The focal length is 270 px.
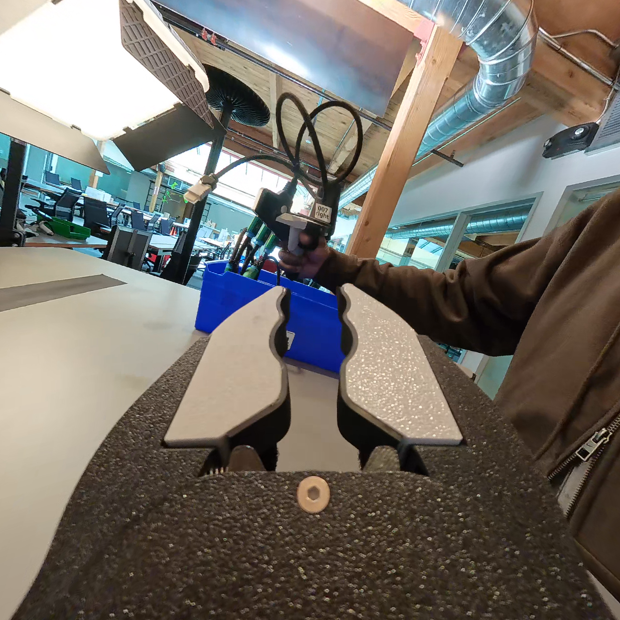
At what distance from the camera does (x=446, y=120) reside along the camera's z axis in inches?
81.81

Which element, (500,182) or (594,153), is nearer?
(594,153)

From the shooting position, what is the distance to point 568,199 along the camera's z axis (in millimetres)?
1938

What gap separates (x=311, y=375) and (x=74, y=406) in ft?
0.894

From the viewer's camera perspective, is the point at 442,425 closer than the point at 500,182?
Yes

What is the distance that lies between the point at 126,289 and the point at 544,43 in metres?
2.671

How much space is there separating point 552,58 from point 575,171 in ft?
2.394

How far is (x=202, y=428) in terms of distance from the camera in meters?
0.065

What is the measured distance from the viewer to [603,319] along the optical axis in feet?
0.918

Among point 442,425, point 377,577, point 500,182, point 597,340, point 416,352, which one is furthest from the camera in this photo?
point 500,182

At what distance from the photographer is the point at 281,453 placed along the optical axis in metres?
0.229

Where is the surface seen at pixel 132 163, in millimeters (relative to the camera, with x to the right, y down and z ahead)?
(-387, -319, 599)

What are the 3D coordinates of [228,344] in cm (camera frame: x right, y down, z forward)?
(-2.7, 1.2, 9.1)

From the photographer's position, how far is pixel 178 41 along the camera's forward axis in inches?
16.54

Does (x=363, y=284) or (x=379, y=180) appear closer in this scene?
(x=363, y=284)

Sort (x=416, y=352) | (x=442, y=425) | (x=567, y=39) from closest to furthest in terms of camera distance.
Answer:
(x=442, y=425) < (x=416, y=352) < (x=567, y=39)

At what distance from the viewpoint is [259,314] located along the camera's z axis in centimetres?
10.5

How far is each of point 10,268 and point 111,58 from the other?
0.335 m

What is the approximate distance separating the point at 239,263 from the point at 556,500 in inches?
17.12

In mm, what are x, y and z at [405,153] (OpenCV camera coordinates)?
(605, -996, 1719)

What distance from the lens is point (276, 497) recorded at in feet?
0.162

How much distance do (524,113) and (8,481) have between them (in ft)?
12.184

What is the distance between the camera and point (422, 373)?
7.9 centimetres
